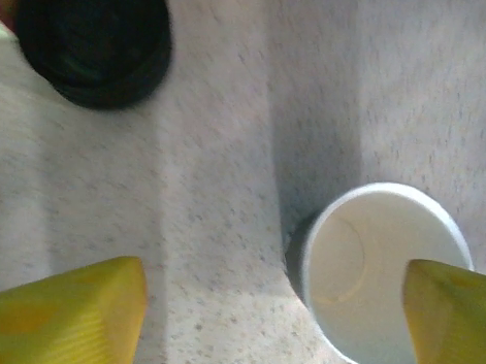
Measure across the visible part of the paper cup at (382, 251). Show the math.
Physical size ≈ 8.5 cm
Edge pixels: (331, 345), (417, 190)
Size in pixels = √((417 - 331)² + (345 - 190)²) = 177 px
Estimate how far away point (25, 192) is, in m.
0.271
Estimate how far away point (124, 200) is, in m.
0.280
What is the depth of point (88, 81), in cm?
24.5
